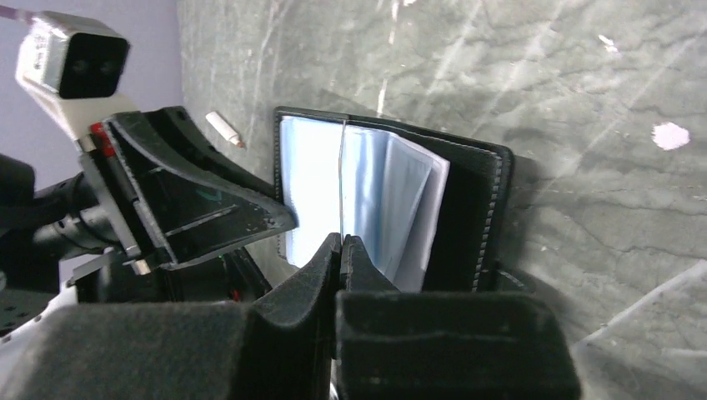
Give the depth of the spot at (308, 110) relative to the camera. Answer in meters. Number only.
0.204
From where the camera sits, does the spot at (229, 127) lie nearer than the spot at (105, 92)?
no
What is the depth value of the spot at (333, 51)? Answer in meters. Number only.
0.211
Identify the one closer to the camera: the spot at (242, 201) or the spot at (386, 191).
spot at (386, 191)
depth of the spot at (525, 271)
Answer in meters. Number only.
0.130
What is the Euclidean distance between the spot at (105, 92) and the spot at (229, 127)? Answer in meters. Number only.
0.158
